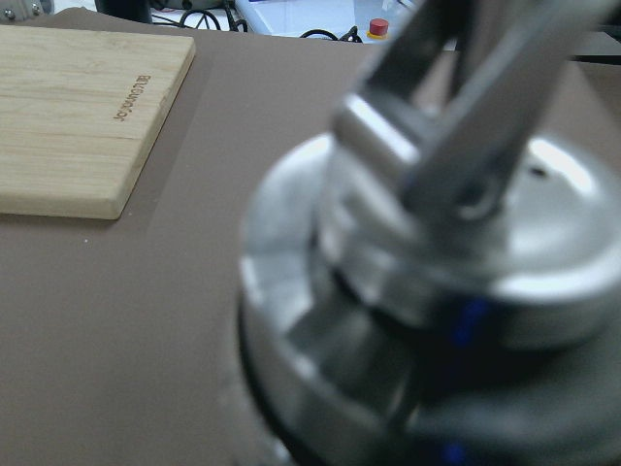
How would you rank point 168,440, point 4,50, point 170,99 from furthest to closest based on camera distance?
point 4,50, point 170,99, point 168,440

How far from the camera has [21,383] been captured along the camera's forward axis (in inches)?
7.97

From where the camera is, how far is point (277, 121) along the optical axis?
0.37 metres

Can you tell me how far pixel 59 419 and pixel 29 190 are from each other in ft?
0.47

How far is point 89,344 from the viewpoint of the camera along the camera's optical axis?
0.718 ft

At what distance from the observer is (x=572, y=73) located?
465 millimetres

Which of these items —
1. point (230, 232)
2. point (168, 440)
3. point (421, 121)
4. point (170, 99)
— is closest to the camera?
point (421, 121)

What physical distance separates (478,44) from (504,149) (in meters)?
0.03

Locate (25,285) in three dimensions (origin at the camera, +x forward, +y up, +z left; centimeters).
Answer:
(24.0, -2.9, 15.3)

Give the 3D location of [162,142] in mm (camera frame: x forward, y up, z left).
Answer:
(338, 67, 112)

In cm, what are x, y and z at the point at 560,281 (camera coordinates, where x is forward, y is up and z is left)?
(16.0, -1.8, -8.9)

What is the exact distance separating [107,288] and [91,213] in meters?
0.06

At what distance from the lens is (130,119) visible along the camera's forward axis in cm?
32.7

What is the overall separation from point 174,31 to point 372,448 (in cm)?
45.8

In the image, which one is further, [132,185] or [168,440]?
[132,185]

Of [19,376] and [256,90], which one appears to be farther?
[256,90]

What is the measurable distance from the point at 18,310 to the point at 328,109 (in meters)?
0.27

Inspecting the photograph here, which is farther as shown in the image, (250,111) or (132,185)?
(250,111)

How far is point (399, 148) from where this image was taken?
0.499 ft

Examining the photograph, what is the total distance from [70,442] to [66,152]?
188 millimetres

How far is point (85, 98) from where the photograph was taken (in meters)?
0.34

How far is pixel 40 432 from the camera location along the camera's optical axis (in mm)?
188

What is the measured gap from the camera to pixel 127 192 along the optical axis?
286 millimetres
